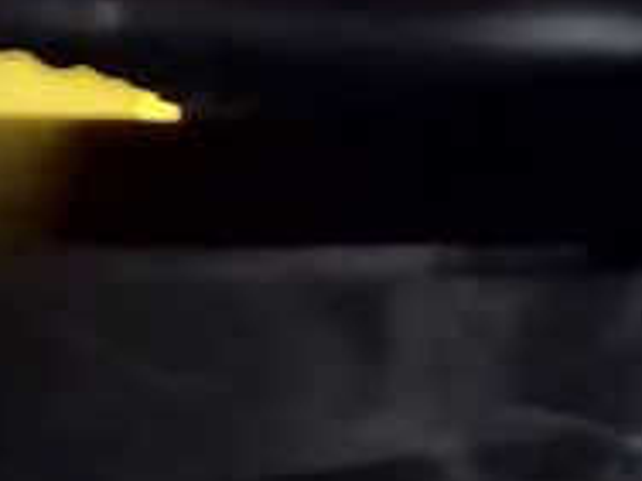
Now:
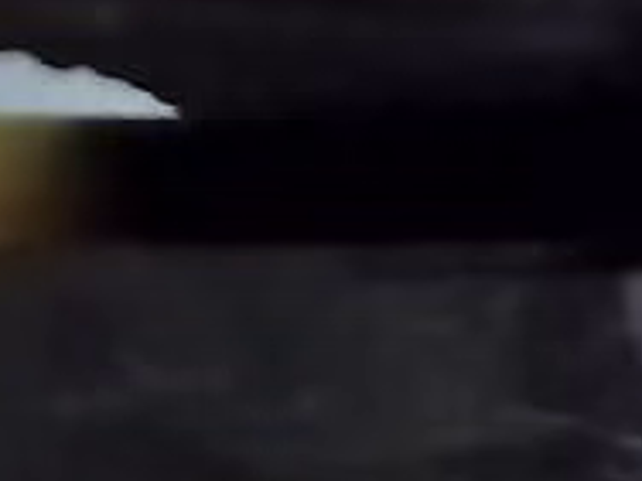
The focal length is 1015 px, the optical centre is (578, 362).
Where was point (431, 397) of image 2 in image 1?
moved
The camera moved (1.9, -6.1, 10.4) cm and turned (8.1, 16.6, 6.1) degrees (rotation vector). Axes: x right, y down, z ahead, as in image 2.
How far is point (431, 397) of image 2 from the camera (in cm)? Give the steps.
Same point in image 1: it moved, so can't triangulate
Depth ≈ 8.5 cm
